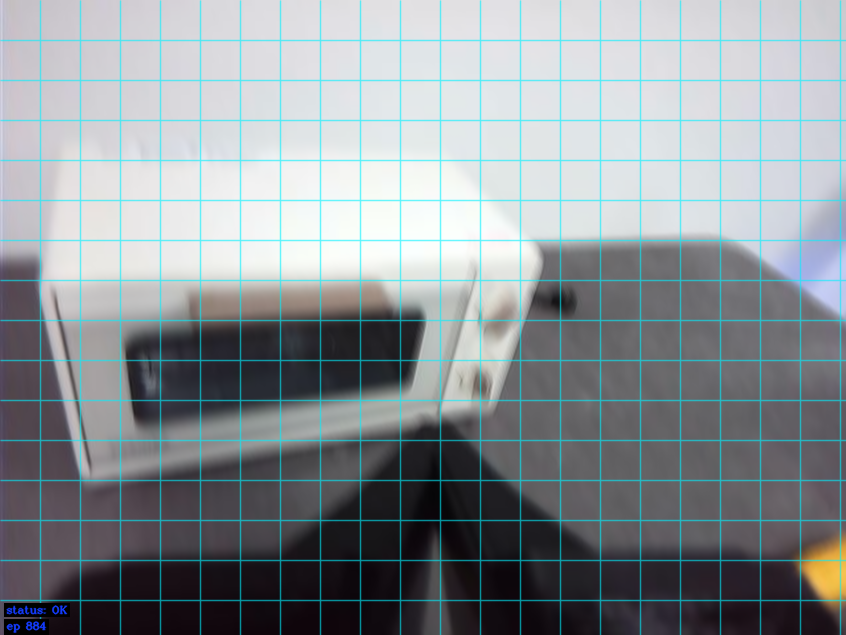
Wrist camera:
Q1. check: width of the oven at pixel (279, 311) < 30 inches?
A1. yes

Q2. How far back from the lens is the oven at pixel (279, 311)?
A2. ~15.8 inches

